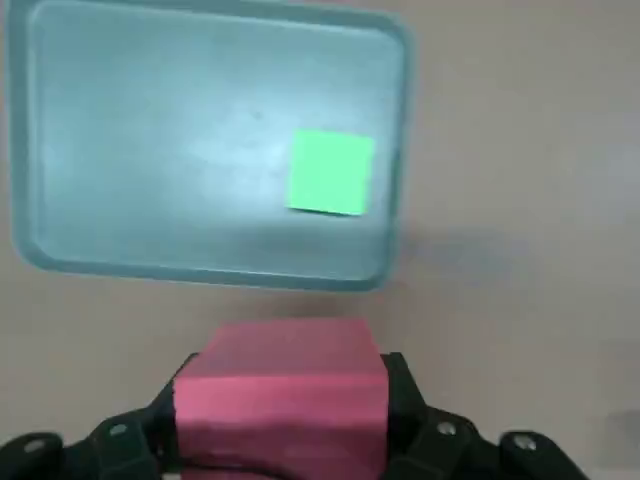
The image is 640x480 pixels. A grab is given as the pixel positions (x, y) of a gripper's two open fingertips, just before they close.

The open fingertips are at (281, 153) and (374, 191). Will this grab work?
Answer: Yes

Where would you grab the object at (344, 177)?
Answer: [[280, 168], [374, 179]]

